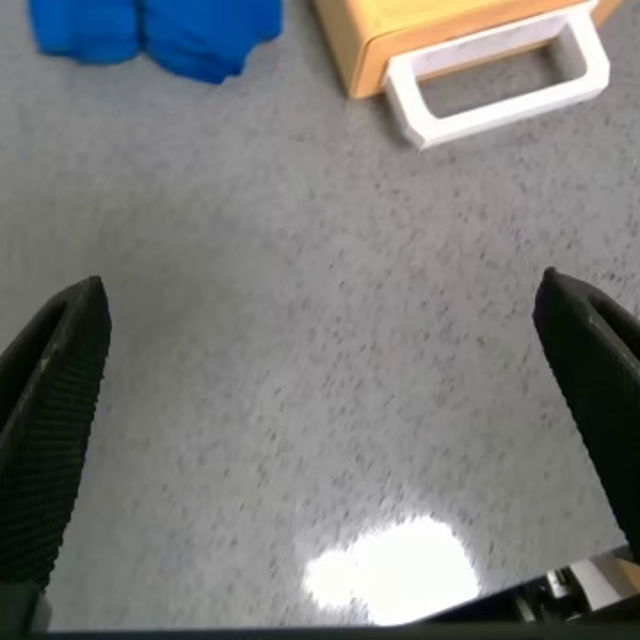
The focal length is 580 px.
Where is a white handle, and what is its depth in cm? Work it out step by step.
Pixel: (420, 125)
Edge pixels: (393, 107), (601, 47)
Apparent span = sqrt((601 - 393)**2 + (107 - 47)**2) = 216 px
Actual span ~ 15.0 cm
Depth = focal length * actual span / apparent span = 580 * 15.0 / 216 = 40.3 cm
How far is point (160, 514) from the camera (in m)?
0.376
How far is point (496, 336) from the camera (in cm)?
39.9
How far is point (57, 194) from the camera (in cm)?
41.1
